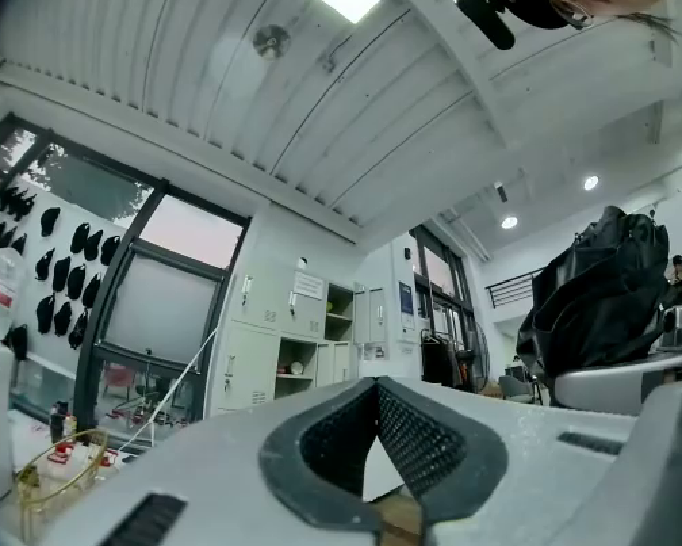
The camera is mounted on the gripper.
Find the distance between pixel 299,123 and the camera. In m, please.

1.48 m

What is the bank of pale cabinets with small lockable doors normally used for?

It is normally used for storing belongings securely.

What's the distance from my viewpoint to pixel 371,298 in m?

1.56 m

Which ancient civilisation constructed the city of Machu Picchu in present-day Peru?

Machu Picchu was constructed by the Inca civilisation.

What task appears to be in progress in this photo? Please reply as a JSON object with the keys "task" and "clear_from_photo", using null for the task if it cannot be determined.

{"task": null, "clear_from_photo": false}

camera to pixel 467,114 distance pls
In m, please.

1.19 m

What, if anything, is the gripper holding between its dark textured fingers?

The gripper does not appear to be holding anything.

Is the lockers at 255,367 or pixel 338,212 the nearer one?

The lockers at 255,367

